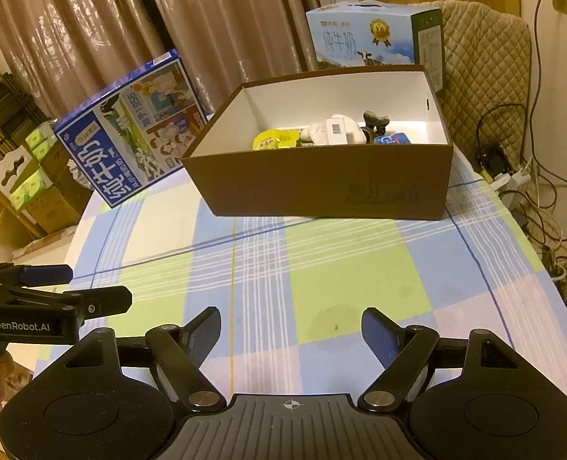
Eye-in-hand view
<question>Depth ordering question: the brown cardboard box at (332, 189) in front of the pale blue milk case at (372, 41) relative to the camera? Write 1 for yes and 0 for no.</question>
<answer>1</answer>
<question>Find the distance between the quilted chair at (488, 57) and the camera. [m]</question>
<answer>0.558 metres or so.</answer>
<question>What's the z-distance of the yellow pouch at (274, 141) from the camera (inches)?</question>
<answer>Approximately 18.6 inches.</answer>
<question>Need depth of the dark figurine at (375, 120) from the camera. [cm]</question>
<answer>I'd estimate 44.7 centimetres.</answer>
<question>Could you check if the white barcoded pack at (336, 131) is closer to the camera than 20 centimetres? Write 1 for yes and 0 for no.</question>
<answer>0</answer>
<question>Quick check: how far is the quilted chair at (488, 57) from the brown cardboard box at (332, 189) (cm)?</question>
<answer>About 66.7 centimetres.</answer>
